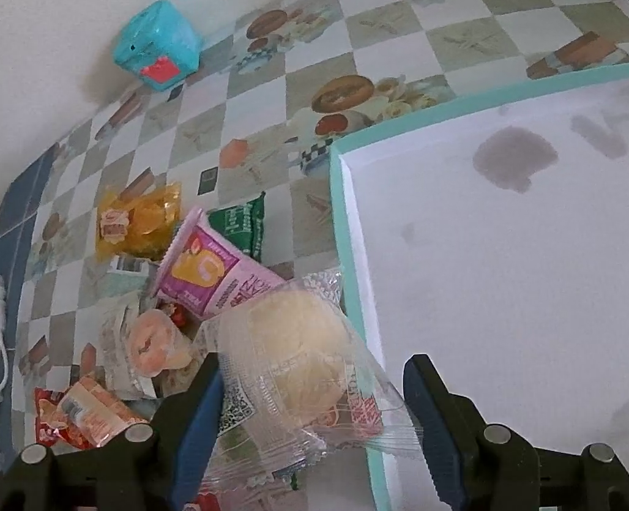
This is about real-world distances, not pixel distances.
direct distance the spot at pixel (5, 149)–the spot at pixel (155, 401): 63.5 cm
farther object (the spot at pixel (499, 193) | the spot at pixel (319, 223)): the spot at pixel (319, 223)
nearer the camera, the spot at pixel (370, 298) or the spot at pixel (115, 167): the spot at pixel (370, 298)
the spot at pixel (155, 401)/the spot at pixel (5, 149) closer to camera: the spot at pixel (155, 401)
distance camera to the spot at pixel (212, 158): 32.2 cm
